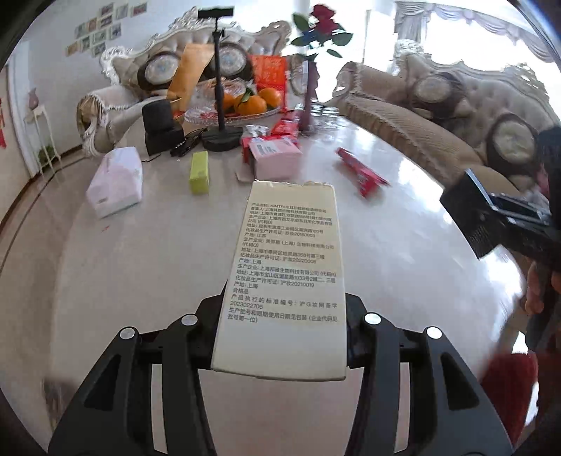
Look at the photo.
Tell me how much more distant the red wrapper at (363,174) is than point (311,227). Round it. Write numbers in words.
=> nine inches
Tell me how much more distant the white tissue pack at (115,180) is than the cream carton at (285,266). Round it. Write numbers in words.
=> seven inches
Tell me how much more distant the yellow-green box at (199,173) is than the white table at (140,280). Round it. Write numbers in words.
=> four inches
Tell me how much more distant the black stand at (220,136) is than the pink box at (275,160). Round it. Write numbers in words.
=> five inches
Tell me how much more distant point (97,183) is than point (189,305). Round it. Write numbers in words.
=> two inches
